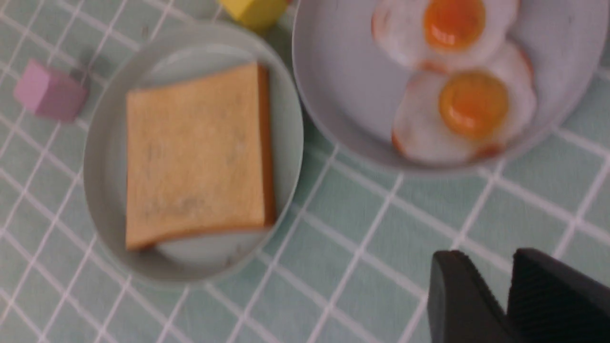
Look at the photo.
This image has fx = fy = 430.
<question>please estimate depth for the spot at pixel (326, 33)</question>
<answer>31.2 centimeters</answer>
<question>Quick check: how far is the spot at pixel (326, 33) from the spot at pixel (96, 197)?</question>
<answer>22.3 centimeters</answer>
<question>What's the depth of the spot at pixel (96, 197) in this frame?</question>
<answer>34.9 centimeters</answer>
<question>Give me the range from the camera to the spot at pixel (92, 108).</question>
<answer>38.7 centimeters</answer>
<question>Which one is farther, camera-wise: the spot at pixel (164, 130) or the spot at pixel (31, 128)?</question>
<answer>the spot at pixel (31, 128)</answer>
